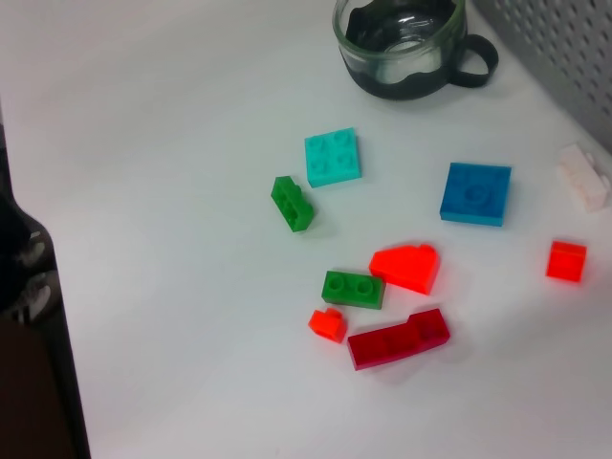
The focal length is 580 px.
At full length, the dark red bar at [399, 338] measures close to 5.0 cm.
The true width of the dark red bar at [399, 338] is 1.7 cm.
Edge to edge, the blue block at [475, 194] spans 3.2 cm.
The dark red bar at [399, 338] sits 28.8 cm from the camera.
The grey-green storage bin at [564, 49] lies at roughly 28.2 cm from the camera.
